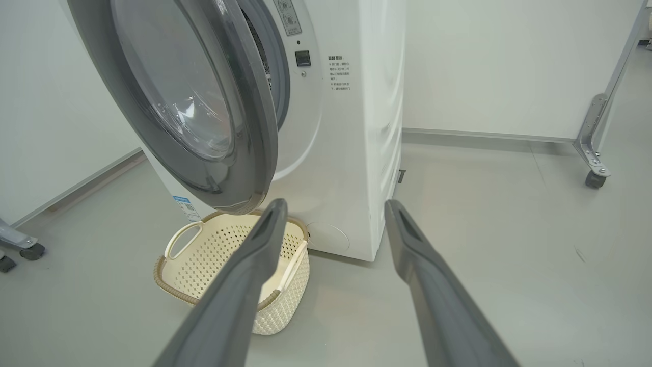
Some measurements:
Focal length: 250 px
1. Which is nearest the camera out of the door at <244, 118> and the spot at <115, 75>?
The door at <244, 118>
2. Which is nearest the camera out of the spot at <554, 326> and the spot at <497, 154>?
The spot at <554, 326>
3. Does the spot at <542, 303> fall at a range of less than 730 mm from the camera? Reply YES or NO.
YES
